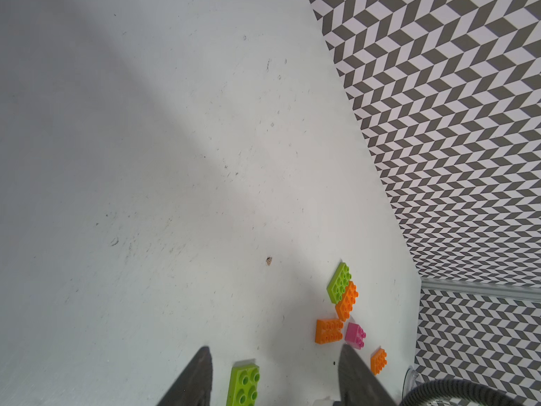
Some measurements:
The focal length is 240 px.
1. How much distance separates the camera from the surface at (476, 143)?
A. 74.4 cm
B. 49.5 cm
B
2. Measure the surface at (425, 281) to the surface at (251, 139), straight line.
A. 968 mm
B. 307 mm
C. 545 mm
A
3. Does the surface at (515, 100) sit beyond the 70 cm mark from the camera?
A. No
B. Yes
A
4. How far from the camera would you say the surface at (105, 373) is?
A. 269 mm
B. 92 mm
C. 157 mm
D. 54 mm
C
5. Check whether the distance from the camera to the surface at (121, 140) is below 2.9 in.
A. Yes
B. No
B
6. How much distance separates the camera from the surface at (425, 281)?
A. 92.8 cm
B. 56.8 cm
A
